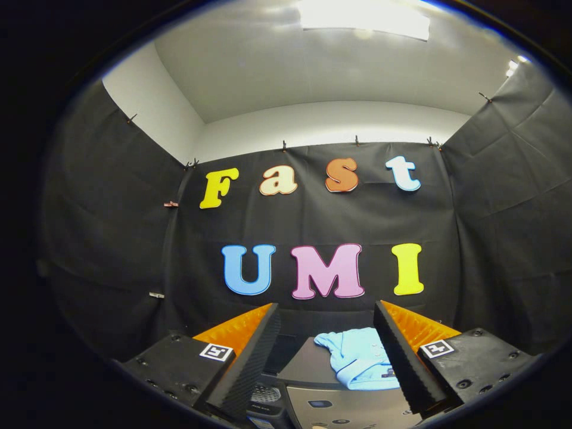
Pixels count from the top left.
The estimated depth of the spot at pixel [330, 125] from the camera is 1729 mm.
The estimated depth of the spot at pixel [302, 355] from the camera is 354 mm.
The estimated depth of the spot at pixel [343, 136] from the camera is 1622 mm.
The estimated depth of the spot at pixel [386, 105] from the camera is 1772 mm.
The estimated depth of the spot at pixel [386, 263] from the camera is 824 mm.
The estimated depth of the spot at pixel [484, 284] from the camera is 491 mm.
